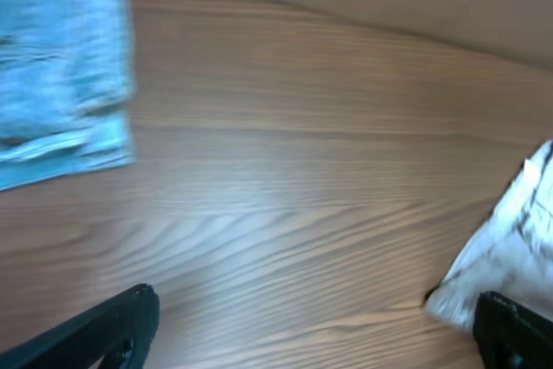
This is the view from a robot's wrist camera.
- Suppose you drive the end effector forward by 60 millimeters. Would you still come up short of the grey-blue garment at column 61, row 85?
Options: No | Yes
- Yes
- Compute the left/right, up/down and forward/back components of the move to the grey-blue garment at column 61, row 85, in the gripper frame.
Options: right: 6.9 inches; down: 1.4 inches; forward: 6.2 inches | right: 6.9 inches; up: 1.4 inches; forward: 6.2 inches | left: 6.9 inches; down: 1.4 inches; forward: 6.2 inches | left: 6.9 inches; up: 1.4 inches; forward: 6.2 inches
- left: 6.9 inches; up: 1.4 inches; forward: 6.2 inches
